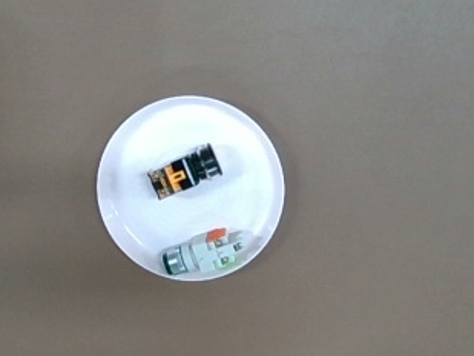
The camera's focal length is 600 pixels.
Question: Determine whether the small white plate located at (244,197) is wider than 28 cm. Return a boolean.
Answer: False

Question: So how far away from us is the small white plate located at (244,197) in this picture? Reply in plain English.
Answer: The small white plate located at (244,197) sits about 58.9 cm away.

